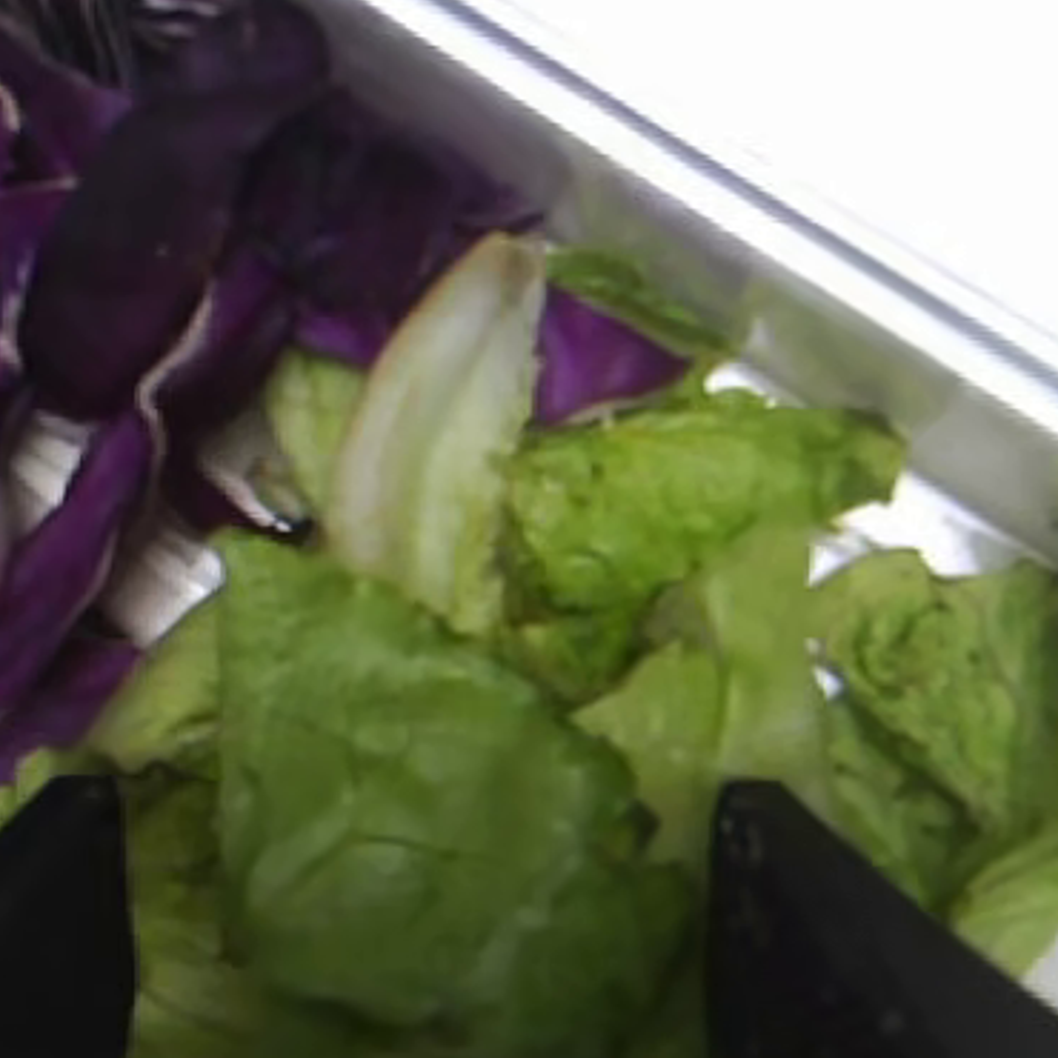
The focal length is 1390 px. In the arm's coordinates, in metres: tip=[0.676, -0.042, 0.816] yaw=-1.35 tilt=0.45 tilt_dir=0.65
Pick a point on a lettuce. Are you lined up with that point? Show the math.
Lettuce: pixel (430, 819)
Where the gripper would land: (420, 889)
Gap right in the picture ≈ 0.001 m
Gap up in the picture ≈ 0.006 m
Picture right, in the arm's axes = (cos(yaw), sin(yaw)) = (cos(-1.35), sin(-1.35)) = (0.219, -0.976)
Picture up, in the arm's axes = (-sin(yaw), cos(yaw)) = (0.976, 0.219)
Move = gap right × picture right + gap up × picture up = 0.001 × (0.219, -0.976) + 0.006 × (0.976, 0.219) = (0.006, 0.000) m
New position = tip + move = (0.676, -0.042) + (0.006, 0.000) = (0.682, -0.042) m
Distance to move = √(0.006² + 0.000²) = 0.006 m
Lined up (within 0.02 m)? 0.006 < 0.02, so yes
